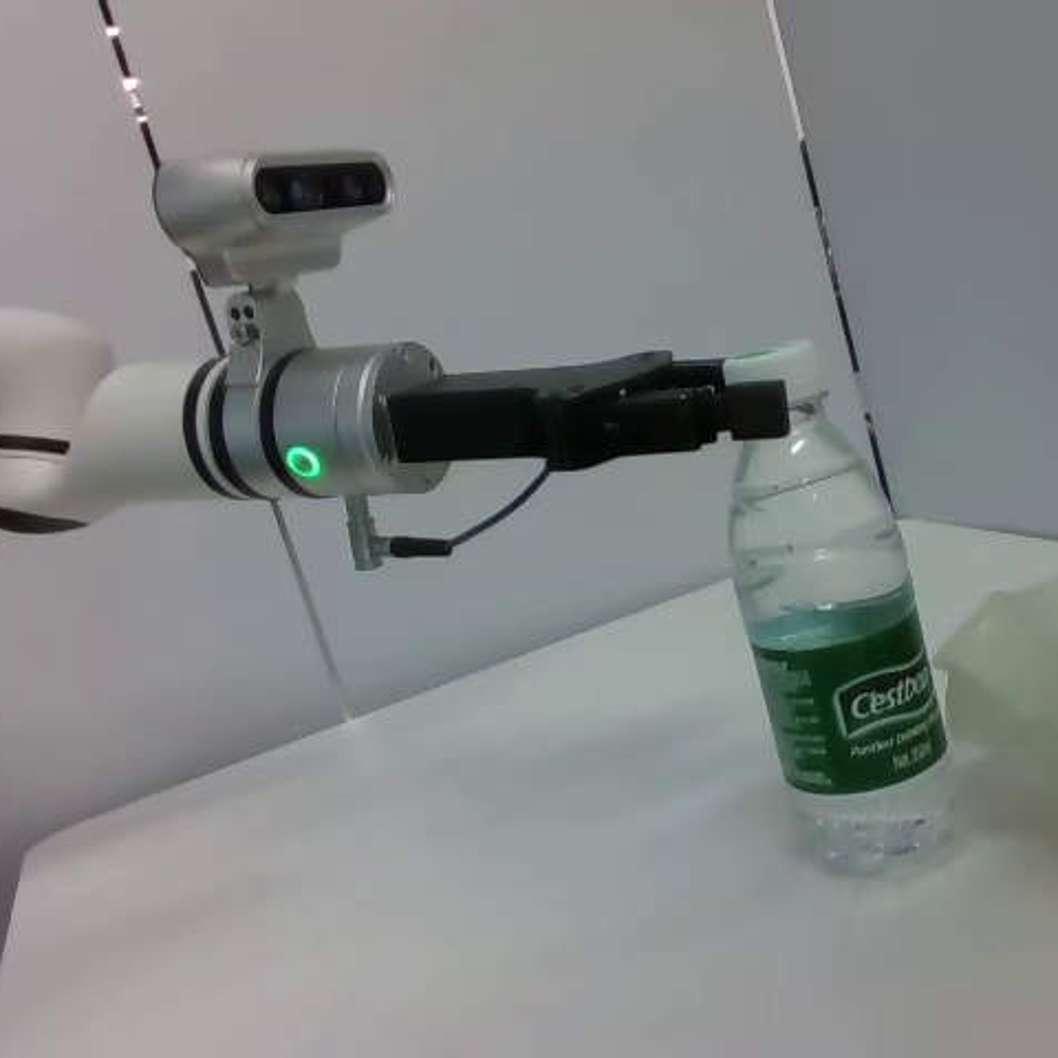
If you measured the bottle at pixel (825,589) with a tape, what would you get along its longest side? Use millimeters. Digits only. 180
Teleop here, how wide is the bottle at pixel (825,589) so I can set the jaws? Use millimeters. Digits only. 57
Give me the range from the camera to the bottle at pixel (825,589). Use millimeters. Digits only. 440
